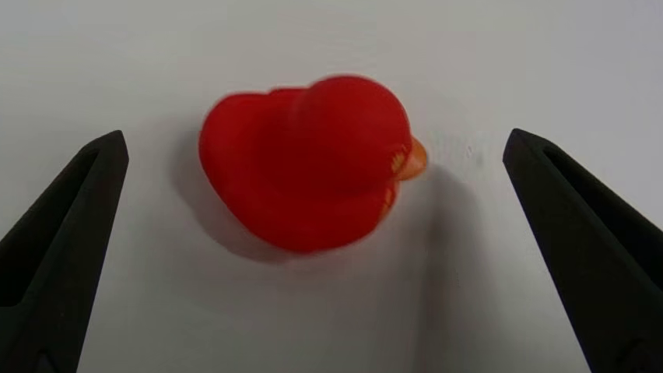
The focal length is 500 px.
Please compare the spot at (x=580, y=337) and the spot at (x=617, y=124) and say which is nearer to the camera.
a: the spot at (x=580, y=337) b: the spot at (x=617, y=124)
a: the spot at (x=580, y=337)
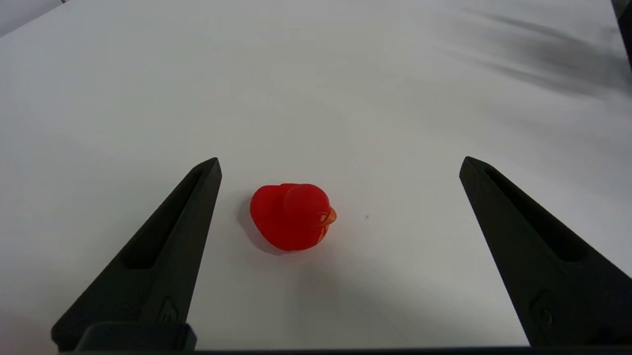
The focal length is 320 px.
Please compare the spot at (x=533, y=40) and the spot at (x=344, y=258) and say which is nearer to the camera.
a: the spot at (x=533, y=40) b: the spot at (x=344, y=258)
b: the spot at (x=344, y=258)
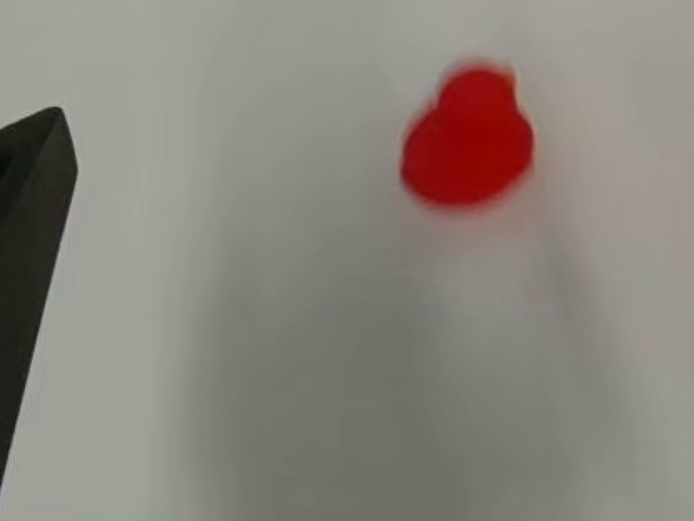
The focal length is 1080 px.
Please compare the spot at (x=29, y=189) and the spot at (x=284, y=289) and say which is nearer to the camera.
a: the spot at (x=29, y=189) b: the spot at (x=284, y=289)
a: the spot at (x=29, y=189)
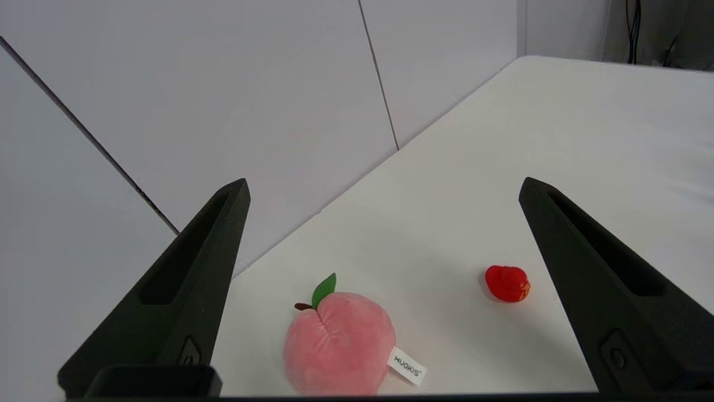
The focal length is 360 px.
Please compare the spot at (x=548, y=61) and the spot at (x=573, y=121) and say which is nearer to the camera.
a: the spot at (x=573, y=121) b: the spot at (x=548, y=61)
a: the spot at (x=573, y=121)
